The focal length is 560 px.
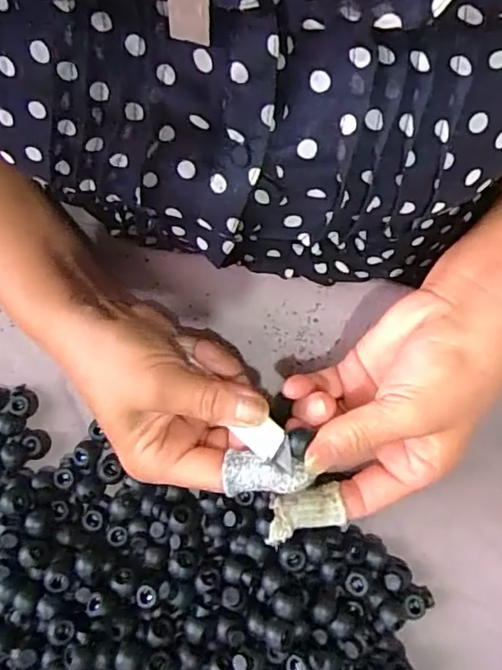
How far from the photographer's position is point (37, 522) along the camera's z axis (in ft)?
1.048

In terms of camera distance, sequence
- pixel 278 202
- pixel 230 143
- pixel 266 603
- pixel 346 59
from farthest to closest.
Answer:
pixel 266 603 → pixel 278 202 → pixel 230 143 → pixel 346 59

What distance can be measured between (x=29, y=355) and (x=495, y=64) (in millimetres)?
304

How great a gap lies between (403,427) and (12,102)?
224 mm

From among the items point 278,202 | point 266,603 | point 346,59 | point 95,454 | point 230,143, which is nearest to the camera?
point 346,59

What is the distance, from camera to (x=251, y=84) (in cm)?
21.5

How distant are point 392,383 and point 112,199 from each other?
15.8 centimetres

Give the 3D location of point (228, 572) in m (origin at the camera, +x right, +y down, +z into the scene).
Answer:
(-0.012, 0.130, 0.312)

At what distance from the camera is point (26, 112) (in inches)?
9.42

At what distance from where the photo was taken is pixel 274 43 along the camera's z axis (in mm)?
204

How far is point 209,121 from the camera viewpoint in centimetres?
22.3

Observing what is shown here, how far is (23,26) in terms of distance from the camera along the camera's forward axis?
0.689 ft

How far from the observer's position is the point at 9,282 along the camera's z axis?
0.312 m

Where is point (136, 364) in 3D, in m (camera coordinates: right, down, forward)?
(-0.056, 0.014, 0.273)

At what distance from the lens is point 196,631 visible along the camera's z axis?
0.305 m

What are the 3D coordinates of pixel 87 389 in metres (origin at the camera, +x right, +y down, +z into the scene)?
(-0.084, 0.028, 0.288)

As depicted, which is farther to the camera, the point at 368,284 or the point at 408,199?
the point at 368,284

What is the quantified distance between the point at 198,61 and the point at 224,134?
0.029m

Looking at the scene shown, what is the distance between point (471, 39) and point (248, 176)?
0.313 ft

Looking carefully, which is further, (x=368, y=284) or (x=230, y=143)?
(x=368, y=284)

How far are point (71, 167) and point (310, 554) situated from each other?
0.769ft

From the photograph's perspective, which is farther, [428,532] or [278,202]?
[428,532]

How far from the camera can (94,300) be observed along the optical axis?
0.305 meters
